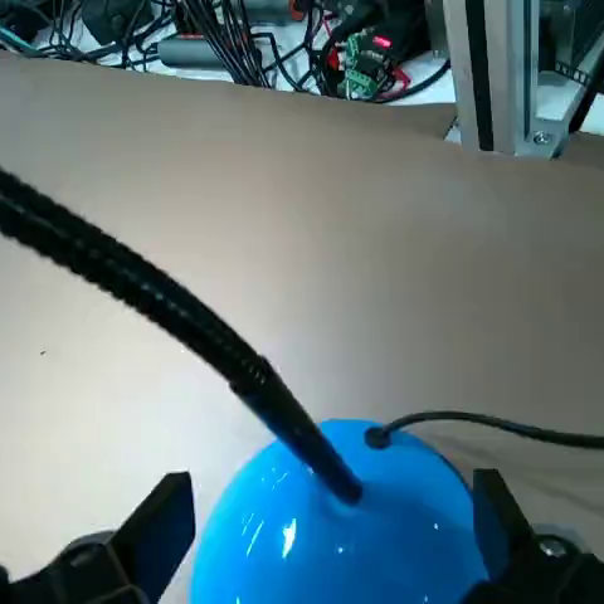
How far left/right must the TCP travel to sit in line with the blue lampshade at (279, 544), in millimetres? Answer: left: 28 millimetres
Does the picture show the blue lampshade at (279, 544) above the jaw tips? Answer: no
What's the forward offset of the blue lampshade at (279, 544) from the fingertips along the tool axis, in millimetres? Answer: 49 millimetres
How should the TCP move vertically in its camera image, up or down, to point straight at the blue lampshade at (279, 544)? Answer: down
